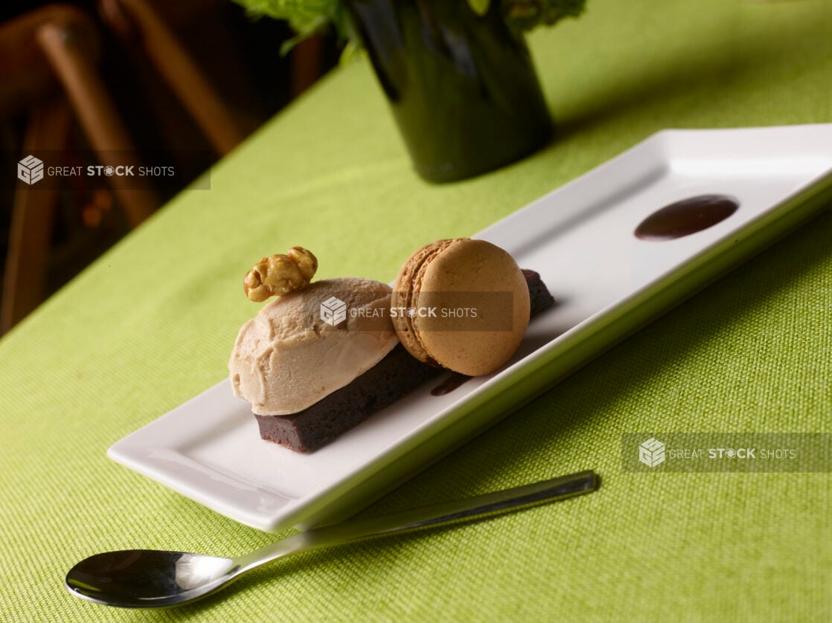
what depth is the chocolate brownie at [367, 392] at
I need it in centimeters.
That's 44.9 cm.
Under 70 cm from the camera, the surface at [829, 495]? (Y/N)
Y.
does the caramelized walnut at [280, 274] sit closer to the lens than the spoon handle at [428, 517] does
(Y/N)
N.
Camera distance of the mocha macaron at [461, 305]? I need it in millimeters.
The mocha macaron at [461, 305] sits about 437 mm away.
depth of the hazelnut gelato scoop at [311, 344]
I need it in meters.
Roughly 0.444 m from the viewpoint.
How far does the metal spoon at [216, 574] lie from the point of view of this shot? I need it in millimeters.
Close to 398 mm.
